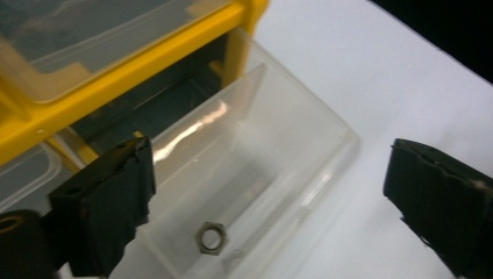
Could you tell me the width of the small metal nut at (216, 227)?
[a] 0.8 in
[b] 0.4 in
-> a
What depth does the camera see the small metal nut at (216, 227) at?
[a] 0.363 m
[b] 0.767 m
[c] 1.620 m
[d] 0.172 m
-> d
